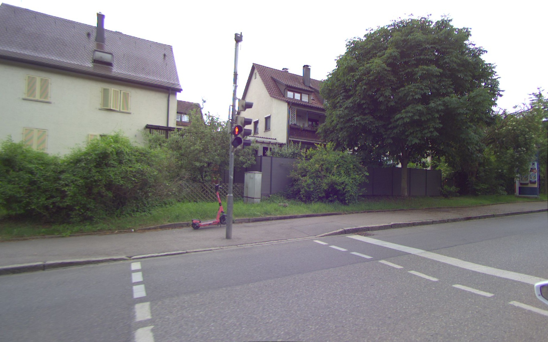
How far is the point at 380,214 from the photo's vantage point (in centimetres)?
1067

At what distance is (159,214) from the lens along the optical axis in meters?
8.62

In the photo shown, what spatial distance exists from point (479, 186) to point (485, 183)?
436 centimetres

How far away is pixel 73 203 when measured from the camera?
25.3ft

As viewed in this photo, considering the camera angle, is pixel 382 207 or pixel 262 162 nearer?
pixel 382 207

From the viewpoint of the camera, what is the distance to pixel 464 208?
43.6 feet

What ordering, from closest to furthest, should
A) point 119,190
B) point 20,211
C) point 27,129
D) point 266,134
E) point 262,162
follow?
point 20,211, point 119,190, point 262,162, point 27,129, point 266,134

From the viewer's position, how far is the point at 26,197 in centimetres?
802

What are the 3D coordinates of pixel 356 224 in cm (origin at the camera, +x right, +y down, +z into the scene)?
(248, 153, 864)

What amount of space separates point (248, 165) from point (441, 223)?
861 cm

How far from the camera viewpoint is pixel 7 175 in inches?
274

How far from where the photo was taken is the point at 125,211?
853 cm

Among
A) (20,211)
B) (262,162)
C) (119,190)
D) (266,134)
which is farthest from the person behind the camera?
(266,134)

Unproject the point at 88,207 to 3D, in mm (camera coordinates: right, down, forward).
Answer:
(-5196, 915, 7784)

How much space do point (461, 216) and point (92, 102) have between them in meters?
20.7

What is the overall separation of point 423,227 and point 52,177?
35.9 feet

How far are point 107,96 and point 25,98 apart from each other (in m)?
4.00

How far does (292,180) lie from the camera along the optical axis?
45.5 ft

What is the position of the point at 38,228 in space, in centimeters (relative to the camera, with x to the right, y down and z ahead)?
(-605, 137, 714)

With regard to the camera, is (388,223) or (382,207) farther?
(382,207)

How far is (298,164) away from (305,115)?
13006 mm

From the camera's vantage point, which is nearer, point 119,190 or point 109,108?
point 119,190

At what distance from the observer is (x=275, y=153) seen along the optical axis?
16.6 m
